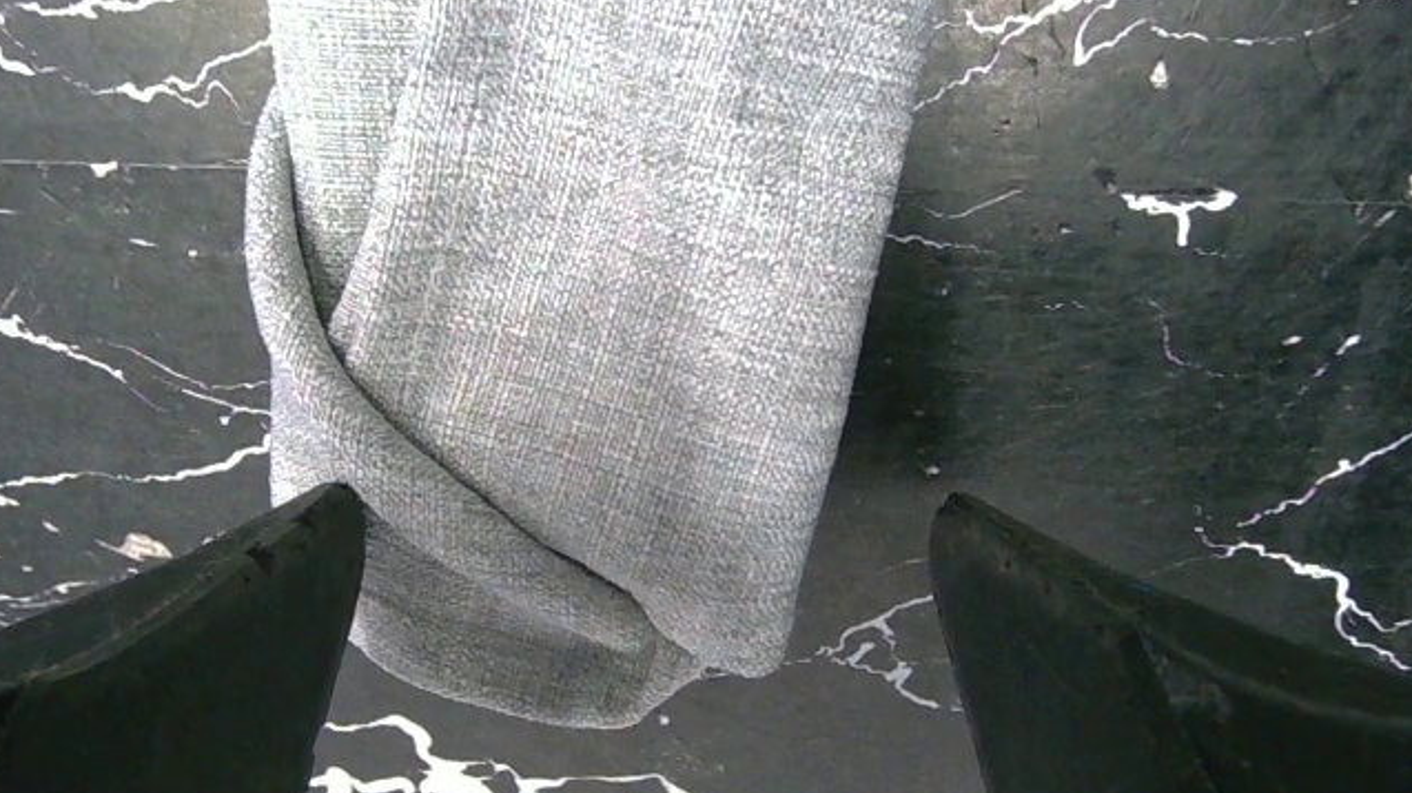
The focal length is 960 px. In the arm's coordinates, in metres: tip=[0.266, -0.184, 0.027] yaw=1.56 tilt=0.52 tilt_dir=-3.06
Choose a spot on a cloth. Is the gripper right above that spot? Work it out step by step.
Cloth: pixel (601, 38)
Going straight down, the gripper lands at: (643, 506)
Gap right in the picture ≈ -0.005 m
Gap up in the picture ≈ 0.069 m
Picture right, in the arm's axes = (cos(yaw), sin(yaw)) = (cos(1.56), sin(1.56)) = (0.011, 1.000)
Picture up, in the arm's axes = (-sin(yaw), cos(yaw)) = (-1.000, 0.011)
Move = gap right × picture right + gap up × picture up = -0.005 × (0.011, 1.000) + 0.069 × (-1.000, 0.011) = (-0.069, -0.004) m
Target = tip + move = (0.266, -0.184) + (-0.069, -0.004) = (0.197, -0.188) m
Length of the move = √((-0.069)² + (-0.004)²) = 0.069 m
Lined up (within 0.02 m)? 0.069 ≥ 0.02, so no
